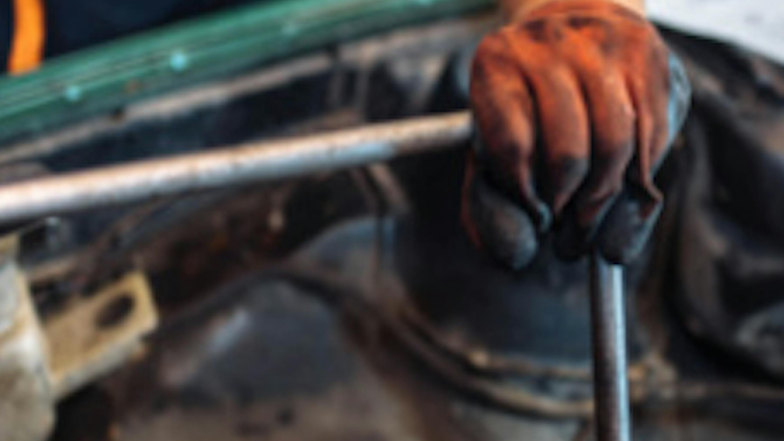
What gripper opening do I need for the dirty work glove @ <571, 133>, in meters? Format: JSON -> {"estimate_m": 0.10}
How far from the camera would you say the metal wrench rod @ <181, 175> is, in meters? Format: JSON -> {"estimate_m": 1.33}
